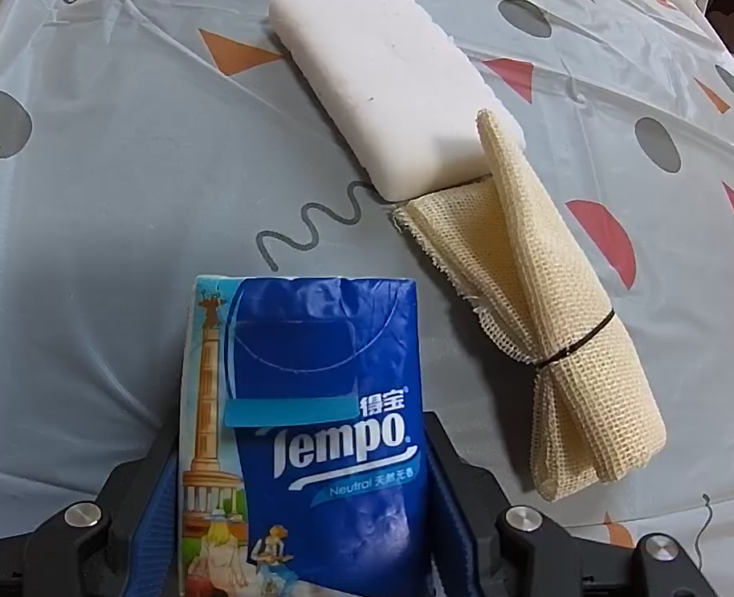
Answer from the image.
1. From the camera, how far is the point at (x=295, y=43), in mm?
About 164 mm.
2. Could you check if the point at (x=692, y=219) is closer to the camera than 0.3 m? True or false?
True
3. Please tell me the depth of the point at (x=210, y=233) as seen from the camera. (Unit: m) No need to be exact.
I'd say 0.14 m.
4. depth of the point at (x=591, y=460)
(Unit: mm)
About 119 mm.
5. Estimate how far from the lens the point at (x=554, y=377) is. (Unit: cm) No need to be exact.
Its depth is about 12 cm.
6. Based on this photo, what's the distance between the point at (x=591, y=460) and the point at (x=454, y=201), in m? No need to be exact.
Roughly 0.09 m in a straight line.
